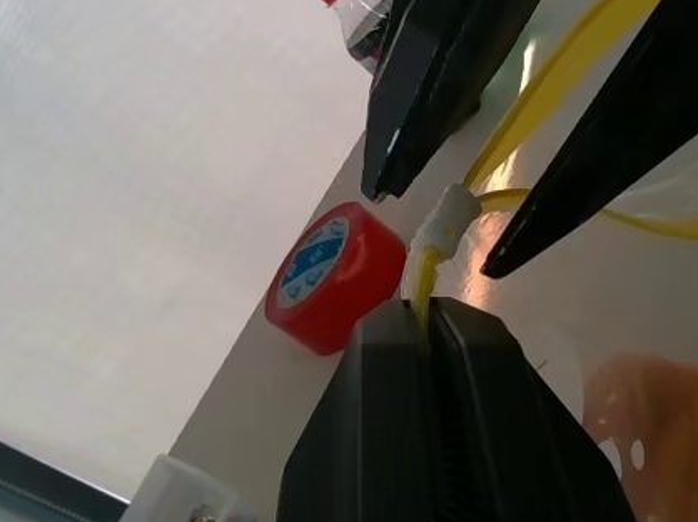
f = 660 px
Would pixel (14, 4) be farther from the viewpoint than pixel (117, 469)?
Answer:
nope
Depth of pixel (207, 416) from the viewer? Round it.
Answer:
57 cm
what depth is pixel (617, 104) at
Round it.
Answer:
10 cm
Pixel (246, 344) nearer to the lens than pixel (466, 417)?
Answer:
nope
